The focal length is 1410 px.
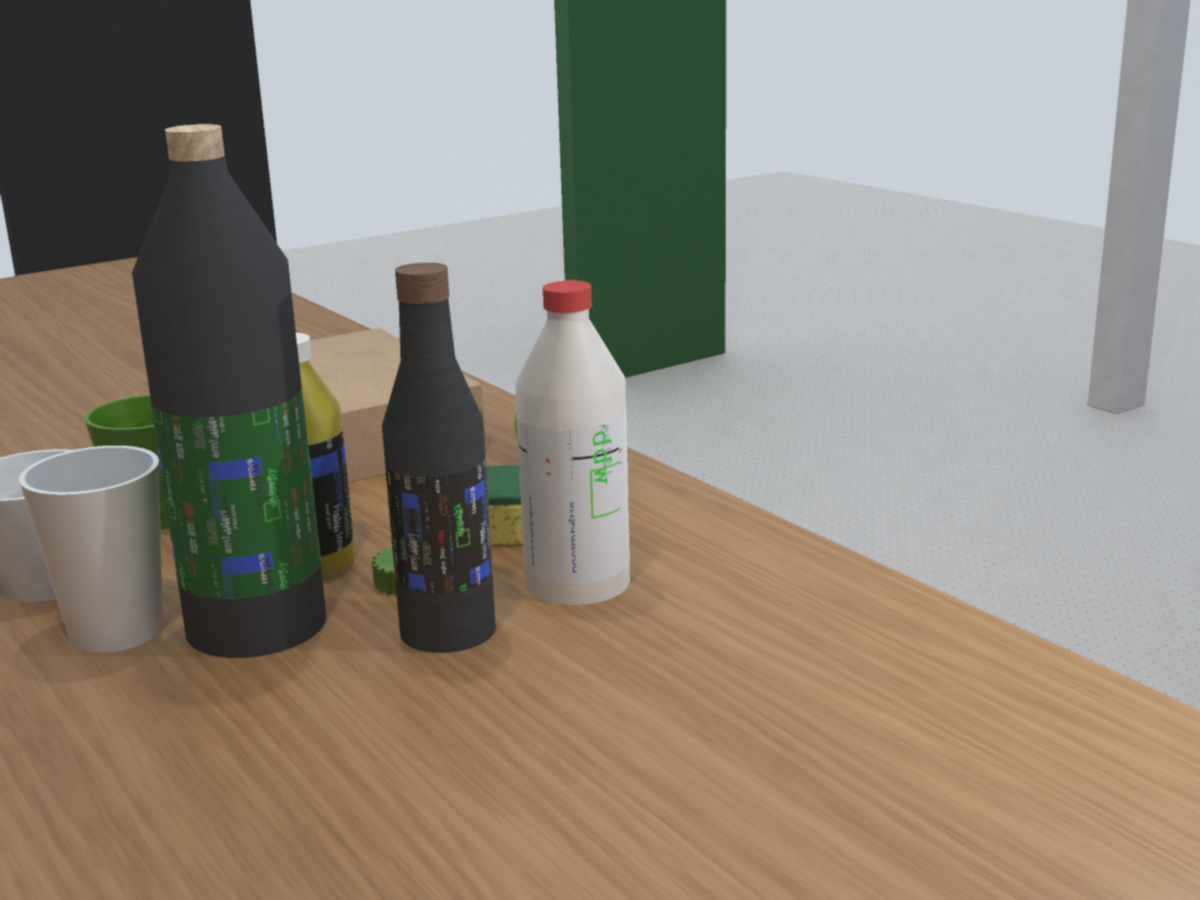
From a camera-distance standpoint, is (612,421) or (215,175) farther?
(612,421)

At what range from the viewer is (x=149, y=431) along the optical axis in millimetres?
1007

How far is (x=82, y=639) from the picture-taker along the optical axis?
868 millimetres

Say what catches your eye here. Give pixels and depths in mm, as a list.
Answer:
- bottle (436, 477): 817 mm

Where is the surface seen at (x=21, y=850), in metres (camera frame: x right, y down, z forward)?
(-0.280, 0.194, 0.684)

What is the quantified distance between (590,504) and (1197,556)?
2.295 meters

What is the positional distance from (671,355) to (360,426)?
119.51 inches

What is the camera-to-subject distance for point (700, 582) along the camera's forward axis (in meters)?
0.938

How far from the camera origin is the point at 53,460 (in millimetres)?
878

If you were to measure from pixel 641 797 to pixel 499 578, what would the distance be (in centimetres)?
27.2

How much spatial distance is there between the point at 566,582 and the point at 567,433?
0.102 meters

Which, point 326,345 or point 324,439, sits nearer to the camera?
point 324,439

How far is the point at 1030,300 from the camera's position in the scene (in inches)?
185.34

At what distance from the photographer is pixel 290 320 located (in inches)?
32.43

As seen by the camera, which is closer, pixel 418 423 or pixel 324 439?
pixel 418 423

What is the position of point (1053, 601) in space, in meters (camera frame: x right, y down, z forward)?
(0.857, 0.286, 2.669)

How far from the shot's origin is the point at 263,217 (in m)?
2.823

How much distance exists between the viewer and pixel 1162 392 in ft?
12.425
